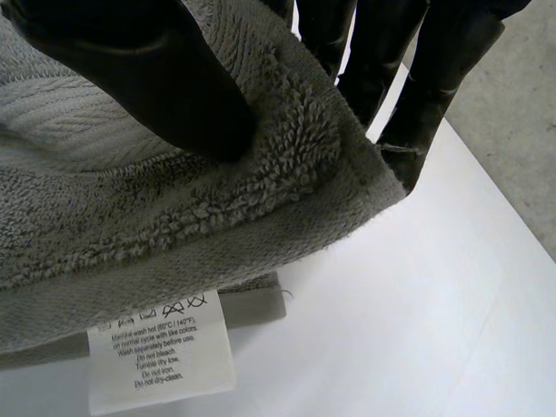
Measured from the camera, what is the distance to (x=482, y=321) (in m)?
0.390

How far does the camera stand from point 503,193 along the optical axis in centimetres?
56.6

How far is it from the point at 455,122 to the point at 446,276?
30.5 cm

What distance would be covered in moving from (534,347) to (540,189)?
241 millimetres

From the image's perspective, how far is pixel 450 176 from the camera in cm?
49.8

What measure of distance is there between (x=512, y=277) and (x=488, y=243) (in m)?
0.053

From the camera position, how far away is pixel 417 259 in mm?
381

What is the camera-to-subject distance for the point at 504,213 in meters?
0.535

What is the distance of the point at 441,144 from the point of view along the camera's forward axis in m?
0.532

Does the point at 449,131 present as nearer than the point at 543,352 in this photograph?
No

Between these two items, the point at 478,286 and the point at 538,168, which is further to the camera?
the point at 538,168

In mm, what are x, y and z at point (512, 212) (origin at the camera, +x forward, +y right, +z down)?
(553, 364, 6)

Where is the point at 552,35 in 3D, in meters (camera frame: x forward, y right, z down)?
(0.472, 0.366, -0.230)

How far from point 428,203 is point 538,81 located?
0.258 metres

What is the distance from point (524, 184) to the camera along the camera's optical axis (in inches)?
21.45

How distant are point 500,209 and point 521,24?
0.261 meters

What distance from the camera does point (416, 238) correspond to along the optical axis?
1.295 feet

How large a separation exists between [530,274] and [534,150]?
183 mm

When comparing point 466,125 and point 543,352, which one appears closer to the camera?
point 543,352

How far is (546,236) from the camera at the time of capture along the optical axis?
21.51 inches

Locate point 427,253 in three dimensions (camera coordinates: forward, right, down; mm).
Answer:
(393, 164, 49)
